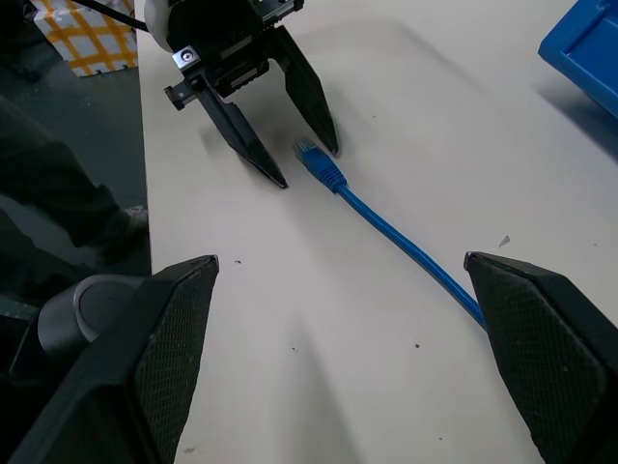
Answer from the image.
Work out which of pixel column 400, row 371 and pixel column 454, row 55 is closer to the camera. pixel column 400, row 371
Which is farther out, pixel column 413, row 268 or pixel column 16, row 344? pixel column 16, row 344
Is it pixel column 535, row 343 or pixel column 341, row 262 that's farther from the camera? pixel column 341, row 262
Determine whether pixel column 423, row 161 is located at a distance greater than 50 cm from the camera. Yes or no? no
